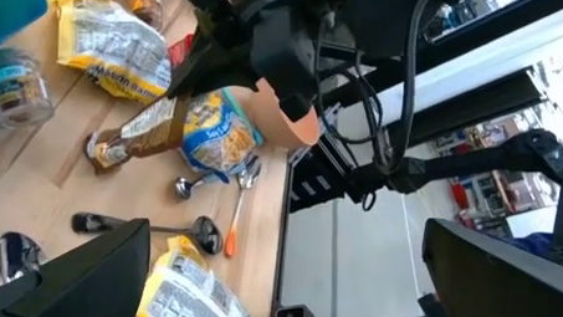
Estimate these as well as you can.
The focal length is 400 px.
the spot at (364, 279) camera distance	281.2 cm.
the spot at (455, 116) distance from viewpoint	380.9 cm.
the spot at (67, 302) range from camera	6.5 cm.
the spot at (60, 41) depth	37.3 cm.
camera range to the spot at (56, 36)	39.1 cm.
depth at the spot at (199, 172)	50.7 cm.
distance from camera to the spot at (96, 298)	7.5 cm.
